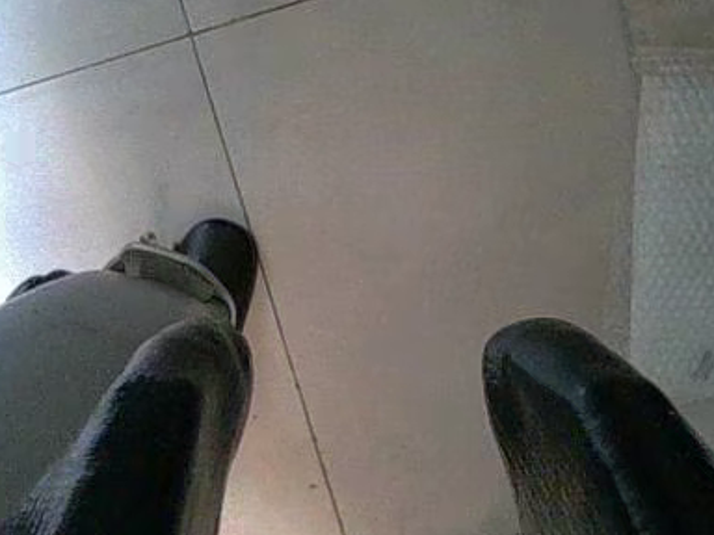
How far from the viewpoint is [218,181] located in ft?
2.020

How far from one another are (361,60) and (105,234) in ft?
0.847

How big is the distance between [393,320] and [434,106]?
0.602 feet

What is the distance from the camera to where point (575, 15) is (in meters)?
0.629

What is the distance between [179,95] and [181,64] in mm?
26

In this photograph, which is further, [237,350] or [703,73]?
[703,73]

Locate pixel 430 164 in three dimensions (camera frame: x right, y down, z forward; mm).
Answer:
(61, -86, 631)

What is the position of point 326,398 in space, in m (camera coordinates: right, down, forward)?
(-0.028, 0.115, 0.651)

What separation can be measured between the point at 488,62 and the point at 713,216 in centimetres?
23.3

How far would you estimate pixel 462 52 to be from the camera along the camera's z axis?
0.622 m

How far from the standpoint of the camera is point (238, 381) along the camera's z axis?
0.100 metres

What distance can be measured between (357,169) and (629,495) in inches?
22.42

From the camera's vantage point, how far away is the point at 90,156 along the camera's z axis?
60.3 centimetres

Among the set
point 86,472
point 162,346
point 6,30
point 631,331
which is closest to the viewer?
point 86,472

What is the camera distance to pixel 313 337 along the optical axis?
25.27 inches

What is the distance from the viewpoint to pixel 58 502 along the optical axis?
61mm

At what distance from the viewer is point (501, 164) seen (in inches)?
25.05

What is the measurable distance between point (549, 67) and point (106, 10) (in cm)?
36.7

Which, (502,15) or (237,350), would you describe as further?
(502,15)

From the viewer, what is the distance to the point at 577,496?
0.240 feet

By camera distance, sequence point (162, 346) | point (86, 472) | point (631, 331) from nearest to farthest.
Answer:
1. point (86, 472)
2. point (162, 346)
3. point (631, 331)

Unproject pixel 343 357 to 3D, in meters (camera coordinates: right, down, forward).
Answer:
(-0.013, 0.078, 0.647)

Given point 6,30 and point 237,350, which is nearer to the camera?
point 237,350
